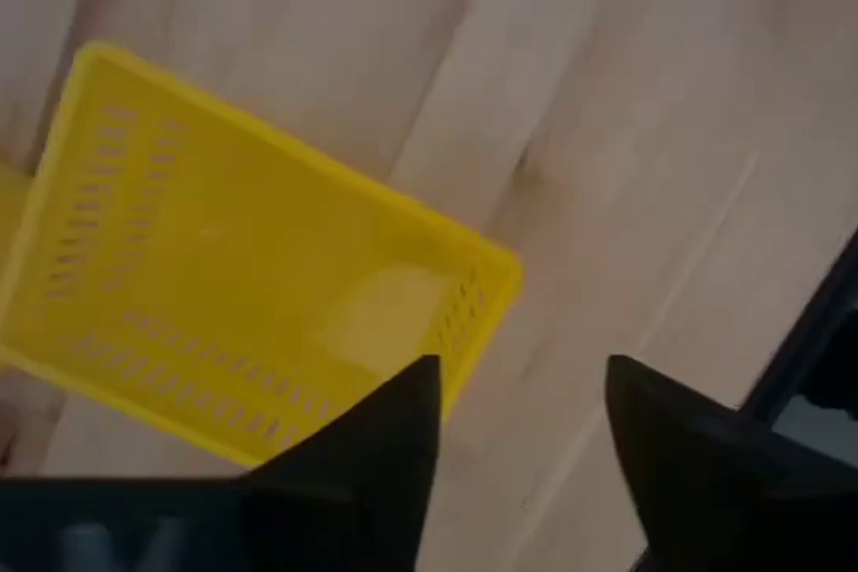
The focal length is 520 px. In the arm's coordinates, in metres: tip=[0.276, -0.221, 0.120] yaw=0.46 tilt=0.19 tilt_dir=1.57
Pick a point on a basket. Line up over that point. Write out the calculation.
Basket: pixel (234, 280)
Going straight down, the gripper lands at: (494, 304)
Gap right in the image ≈ -0.108 m
Gap up in the image ≈ 0.005 m
Image right, in the arm's axes = (cos(yaw), sin(yaw)) = (cos(0.46), sin(0.46)) = (0.896, 0.444)
Image up, in the arm's axes = (-sin(yaw), cos(yaw)) = (-0.444, 0.896)
Move = gap right · image right + gap up · image up = -0.108 · (0.896, 0.444) + 0.005 · (-0.444, 0.896) = (-0.099, -0.043) m
New position = tip + move = (0.276, -0.221) + (-0.099, -0.043) = (0.177, -0.264) m
Length of the move = √((-0.099)² + (-0.043)²) = 0.108 m
Lined up before the move (within 0.02 m)? 0.108 ≥ 0.02, so no
